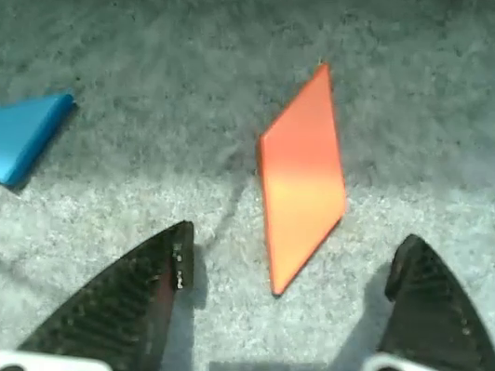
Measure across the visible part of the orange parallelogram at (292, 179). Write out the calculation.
Actual span ~ 2.6 cm
Endpoints: (262, 183), (342, 175)
Span in pixels = sqrt((342 - 262)**2 + (183 - 175)**2) = 80 px
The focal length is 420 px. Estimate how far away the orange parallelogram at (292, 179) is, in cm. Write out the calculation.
Depth = focal length * actual span / span in pixels = 420 * 2.6 / 80 = 13.7 cm
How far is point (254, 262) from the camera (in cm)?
13.8
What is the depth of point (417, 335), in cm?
8.3
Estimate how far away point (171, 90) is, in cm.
14.7
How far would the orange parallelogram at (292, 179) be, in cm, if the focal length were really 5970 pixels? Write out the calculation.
Depth = focal length * actual span / span in pixels = 5970 * 2.6 / 80 = 194.0 cm
